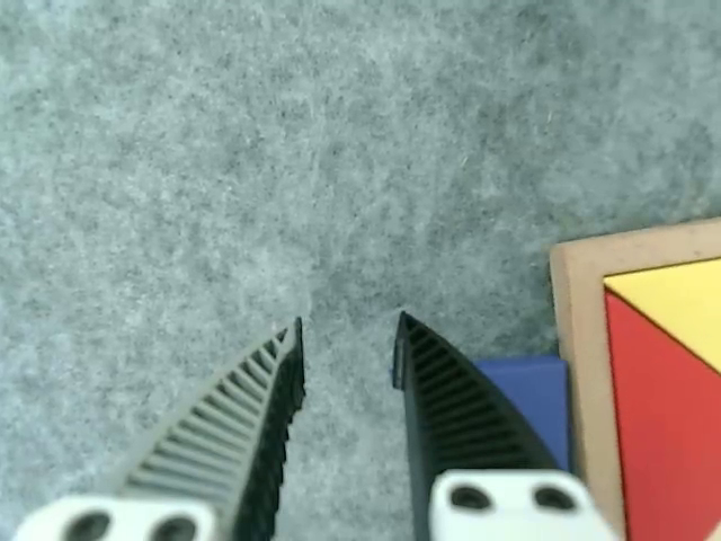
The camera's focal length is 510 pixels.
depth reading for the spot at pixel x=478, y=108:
138mm
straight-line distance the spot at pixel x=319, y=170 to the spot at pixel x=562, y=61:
72mm
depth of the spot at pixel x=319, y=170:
137mm
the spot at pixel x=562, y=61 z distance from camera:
137mm
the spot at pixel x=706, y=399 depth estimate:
135mm
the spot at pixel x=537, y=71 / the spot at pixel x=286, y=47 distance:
67mm
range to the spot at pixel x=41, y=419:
141mm
